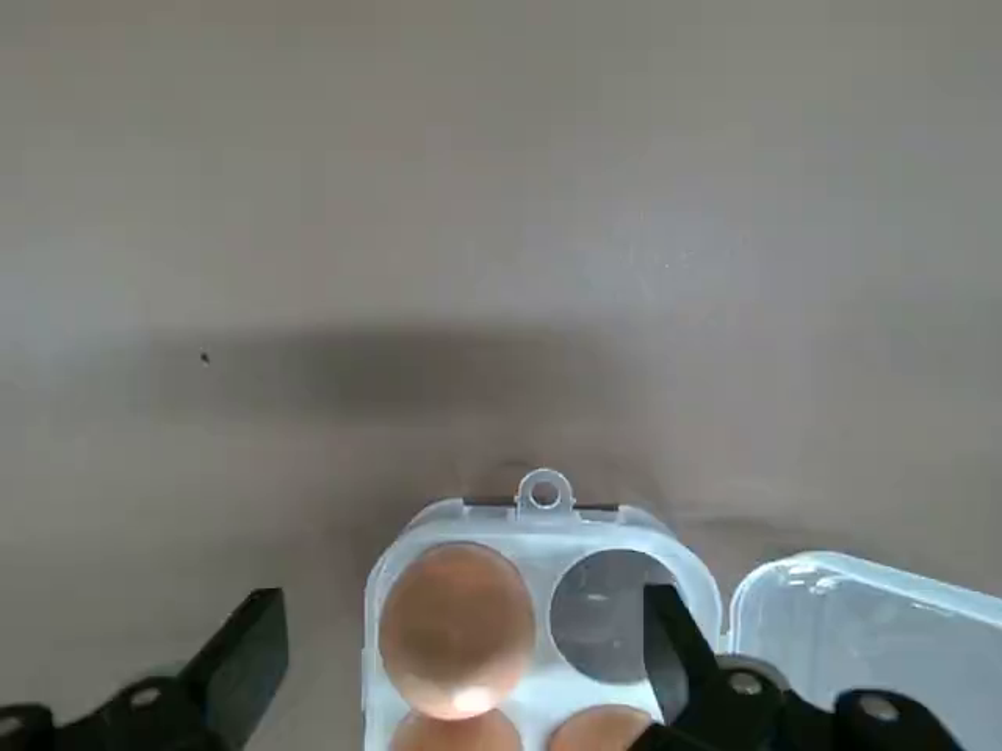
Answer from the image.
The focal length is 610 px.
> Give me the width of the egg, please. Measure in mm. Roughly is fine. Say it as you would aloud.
Forty-two millimetres
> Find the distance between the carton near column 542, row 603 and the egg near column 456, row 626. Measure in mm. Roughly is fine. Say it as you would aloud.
Thirty-two millimetres
